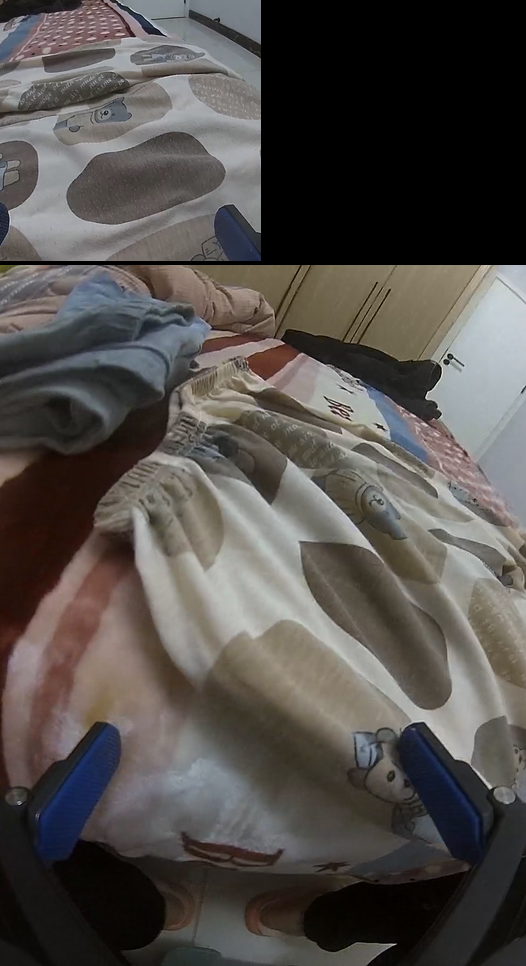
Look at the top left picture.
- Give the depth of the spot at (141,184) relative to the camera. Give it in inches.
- Depth: 6.5 inches.
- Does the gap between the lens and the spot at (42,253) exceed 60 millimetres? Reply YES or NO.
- YES
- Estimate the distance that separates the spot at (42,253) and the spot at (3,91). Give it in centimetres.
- Close to 20.2 centimetres.
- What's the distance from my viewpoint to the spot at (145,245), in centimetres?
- Approximately 14.0 centimetres.
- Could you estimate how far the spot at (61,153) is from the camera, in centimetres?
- Roughly 19.5 centimetres from the viewpoint.
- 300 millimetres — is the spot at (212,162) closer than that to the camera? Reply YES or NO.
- YES
